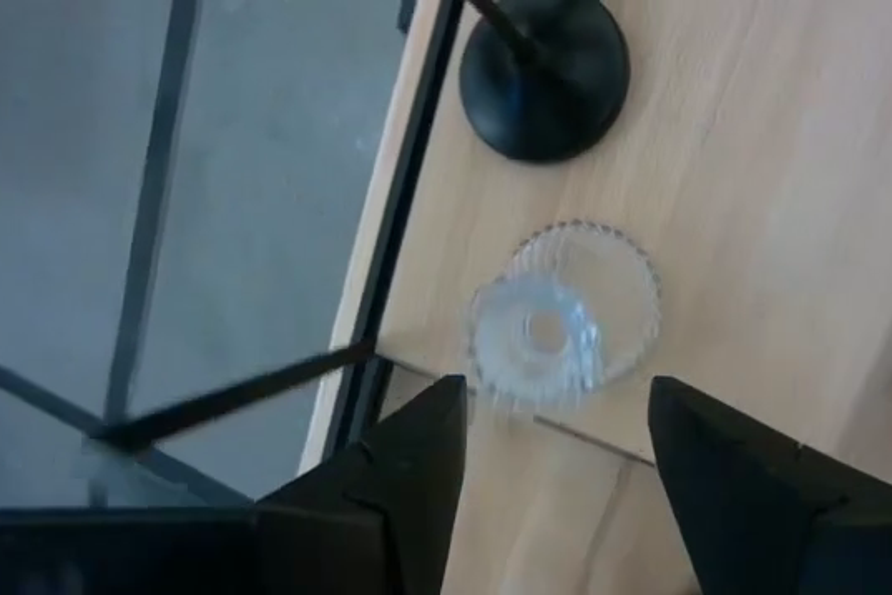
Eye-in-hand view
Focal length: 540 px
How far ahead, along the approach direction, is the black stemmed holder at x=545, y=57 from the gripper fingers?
123 millimetres
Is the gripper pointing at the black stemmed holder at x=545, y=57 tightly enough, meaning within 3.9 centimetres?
Nope
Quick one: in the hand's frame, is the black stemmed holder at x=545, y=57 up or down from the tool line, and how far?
74 millimetres up
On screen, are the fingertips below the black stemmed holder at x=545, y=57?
Yep
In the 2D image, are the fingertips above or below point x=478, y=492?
Above
